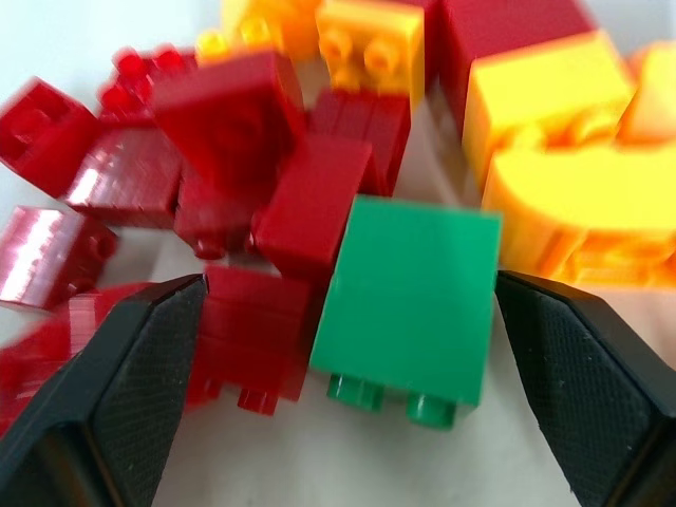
Input: Planning a pinch grasp on the green block: how wide is it?
Output: 32 mm
Input: Need depth of the green block from the camera.
Output: 81 mm
